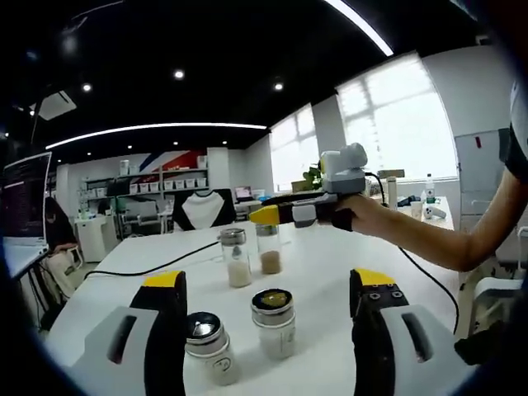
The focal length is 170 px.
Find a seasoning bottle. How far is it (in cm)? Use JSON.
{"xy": [232, 237], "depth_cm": 33.2}
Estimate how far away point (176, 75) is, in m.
1.667
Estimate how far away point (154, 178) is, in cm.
427.3
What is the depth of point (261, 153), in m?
5.005
